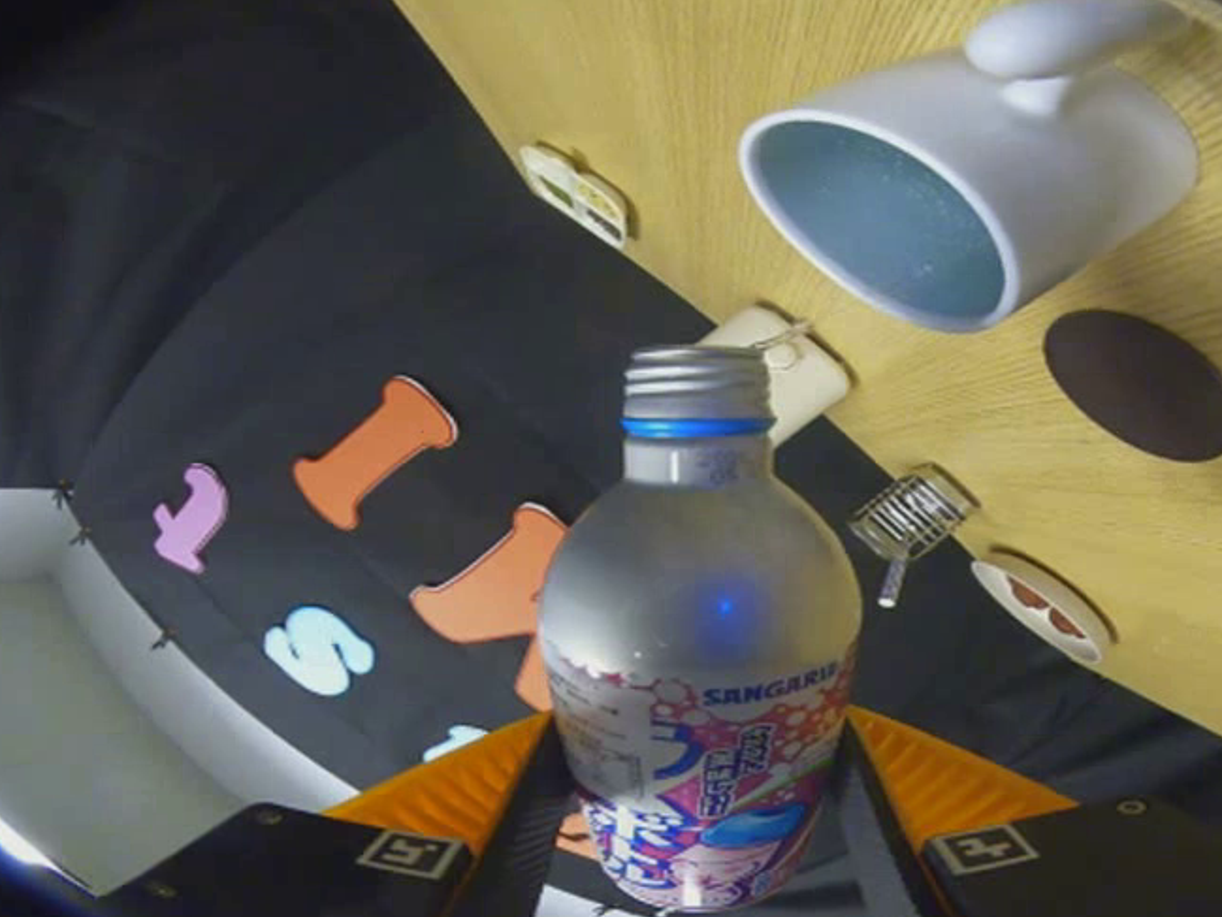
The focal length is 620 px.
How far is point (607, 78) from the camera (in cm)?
30.7
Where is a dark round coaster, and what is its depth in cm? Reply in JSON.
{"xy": [1138, 377], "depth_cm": 20.2}
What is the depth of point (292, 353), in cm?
81.2
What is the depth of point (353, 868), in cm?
6.5
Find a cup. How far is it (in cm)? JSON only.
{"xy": [987, 160], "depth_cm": 8.3}
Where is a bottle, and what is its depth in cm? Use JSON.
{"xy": [703, 607], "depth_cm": 10.0}
